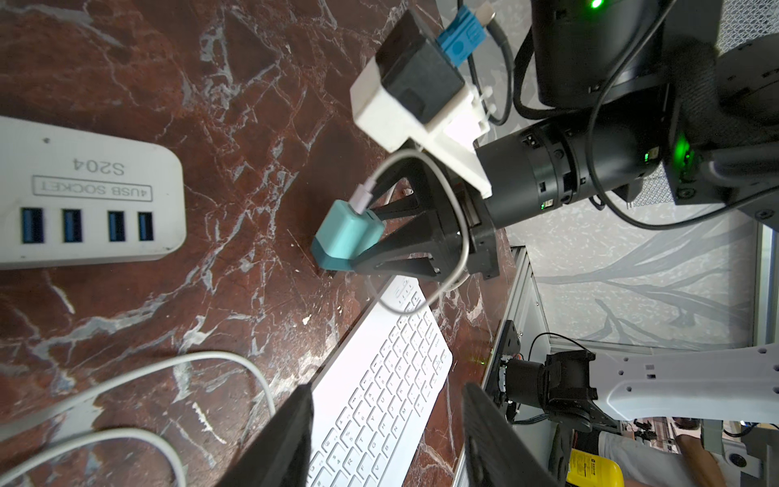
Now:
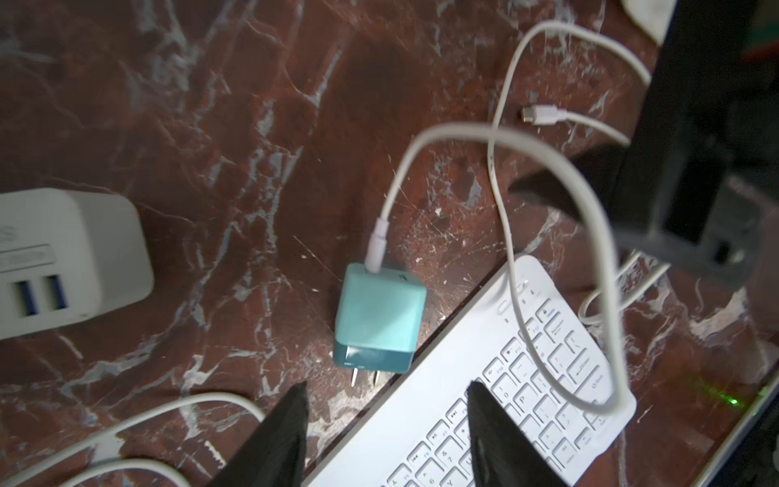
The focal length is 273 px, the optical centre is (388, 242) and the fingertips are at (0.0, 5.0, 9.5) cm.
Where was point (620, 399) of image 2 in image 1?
[446, 354]
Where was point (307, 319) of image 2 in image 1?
[290, 292]
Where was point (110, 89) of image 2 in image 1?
[167, 86]
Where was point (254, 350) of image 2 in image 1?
[249, 314]
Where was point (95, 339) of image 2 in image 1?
[94, 294]
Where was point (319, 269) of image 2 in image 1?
[301, 256]
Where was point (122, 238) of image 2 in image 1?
[181, 199]
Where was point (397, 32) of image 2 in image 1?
[351, 127]
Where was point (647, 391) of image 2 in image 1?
[455, 351]
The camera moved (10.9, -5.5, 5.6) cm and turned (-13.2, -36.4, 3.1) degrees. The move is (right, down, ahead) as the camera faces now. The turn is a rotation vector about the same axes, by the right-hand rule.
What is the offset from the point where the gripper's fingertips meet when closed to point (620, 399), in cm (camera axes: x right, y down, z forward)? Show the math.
Match in image 1: (446, 354)
Lens distortion: small
Corrected for the turn = (446, 354) rotated by (13.2, 36.4, -3.1) degrees = (686, 307)
Shift in y = 307 - 399 = -92 px
Pixels from centre = 307 - 242 = 65 px
Depth = (focal length * move down - pixels from centre * move ahead) / shift = (273 * (-5.5) - 65 * 5.6) / (-92) = (-1501.5 - 364) / (-92) = -1865.5 / (-92) = 20.3 cm
Right of the camera ≈ 17.4 cm
Down from the camera ≈ 11.0 cm
From the fingertips = (right, down, depth) - fingertips = (17.4, 11.0, 20.3) - (0.0, 5.0, 9.5) = (17.4, 6.0, 10.8) cm
If I closed now, would that point be between the fingertips? no
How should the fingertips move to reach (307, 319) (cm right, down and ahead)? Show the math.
Match in image 1: (290, 292)
Lens distortion: small
Corrected for the turn = (290, 292) rotated by (13.2, 36.4, -3.1) degrees = (472, 226)
Shift in x = 472 - 307 = 165 px
Pixels from centre = 472 - 388 = 84 px
Depth = (focal length * move right - pixels from centre * move ahead) / shift = (273 * 10.9 - 84 * 5.6) / 165 = (2975.7 - 470.4) / 165 = 2505.3 / 165 = 15.2 cm
Right of the camera ≈ -4.5 cm
Down from the camera ≈ 4.0 cm
From the fingertips = (right, down, depth) - fingertips = (-4.5, 4.0, 15.2) - (0.0, 5.0, 9.5) = (-4.5, -1.0, 5.7) cm
If I closed now, would that point be between the fingertips? no
